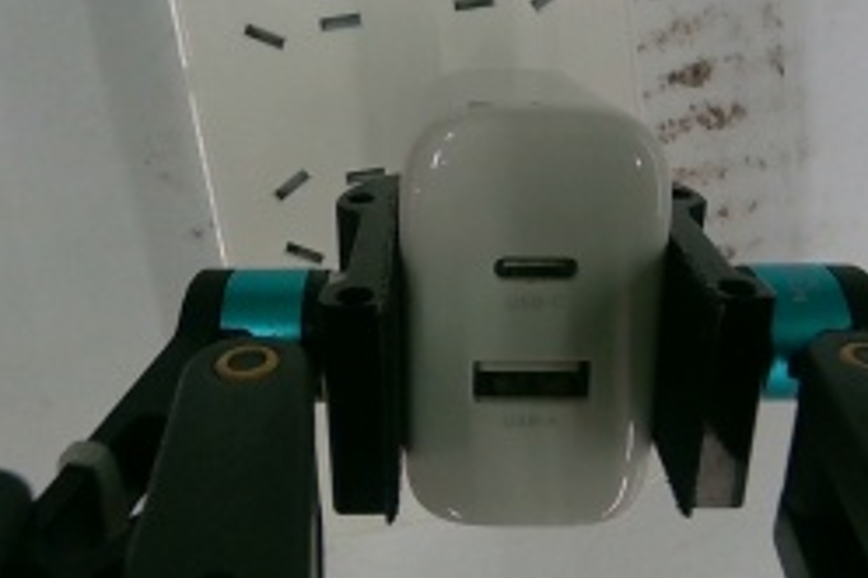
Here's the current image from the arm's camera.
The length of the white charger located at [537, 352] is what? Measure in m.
0.052 m end to end.
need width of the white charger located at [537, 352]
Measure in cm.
About 2.9 cm.
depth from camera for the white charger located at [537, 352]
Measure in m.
Approximately 0.090 m.
